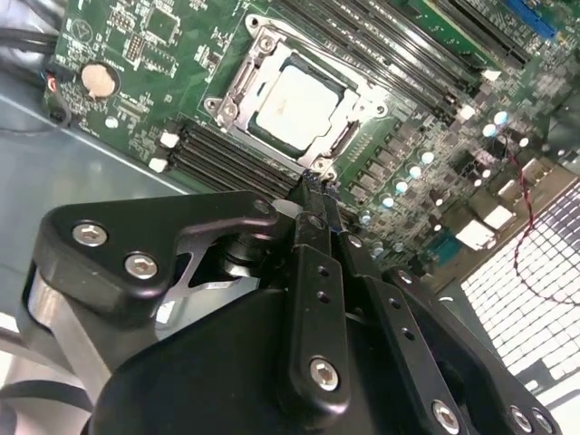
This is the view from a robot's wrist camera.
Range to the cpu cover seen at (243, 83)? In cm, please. 21.9 cm
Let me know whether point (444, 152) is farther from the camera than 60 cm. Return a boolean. False
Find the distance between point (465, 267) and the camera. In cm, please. 25.9 cm
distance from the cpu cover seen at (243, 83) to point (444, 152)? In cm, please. 14.2 cm
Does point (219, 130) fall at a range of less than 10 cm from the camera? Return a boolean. False
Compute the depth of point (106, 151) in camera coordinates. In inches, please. 9.6 in
